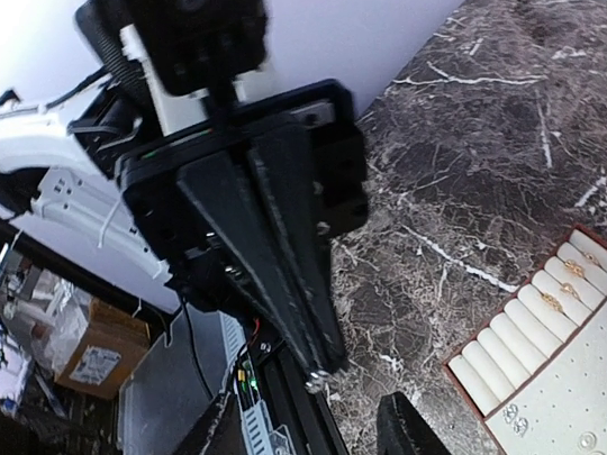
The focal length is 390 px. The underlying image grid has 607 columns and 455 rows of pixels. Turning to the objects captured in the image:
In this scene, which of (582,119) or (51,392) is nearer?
(582,119)

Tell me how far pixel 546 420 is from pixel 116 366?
82.5cm

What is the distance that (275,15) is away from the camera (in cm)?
56.1

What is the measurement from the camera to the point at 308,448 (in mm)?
353

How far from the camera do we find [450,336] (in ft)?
1.012

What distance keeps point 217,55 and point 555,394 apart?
265 mm

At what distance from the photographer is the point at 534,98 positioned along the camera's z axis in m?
0.359

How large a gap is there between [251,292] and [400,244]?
11.48 inches

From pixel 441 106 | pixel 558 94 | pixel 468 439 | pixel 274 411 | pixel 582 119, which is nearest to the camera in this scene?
pixel 468 439

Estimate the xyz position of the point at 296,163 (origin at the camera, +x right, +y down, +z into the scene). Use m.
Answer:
(-0.002, -0.021, 0.125)

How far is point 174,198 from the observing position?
0.453 feet

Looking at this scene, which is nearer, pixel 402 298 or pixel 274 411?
pixel 402 298

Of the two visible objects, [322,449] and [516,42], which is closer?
[322,449]

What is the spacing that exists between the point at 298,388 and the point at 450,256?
0.219m

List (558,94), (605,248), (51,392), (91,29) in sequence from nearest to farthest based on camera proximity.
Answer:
(91,29)
(605,248)
(558,94)
(51,392)

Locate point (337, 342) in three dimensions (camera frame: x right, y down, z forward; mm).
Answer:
(9, 31, 102)

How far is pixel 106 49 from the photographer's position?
0.176 metres

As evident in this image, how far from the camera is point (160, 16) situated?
84mm

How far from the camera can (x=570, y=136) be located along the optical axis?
0.304 m

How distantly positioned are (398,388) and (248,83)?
0.286 meters

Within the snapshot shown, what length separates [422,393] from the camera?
29.8 centimetres

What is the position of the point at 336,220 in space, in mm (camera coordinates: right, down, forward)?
(15, -3, 174)

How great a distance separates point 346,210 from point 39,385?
12.571 ft
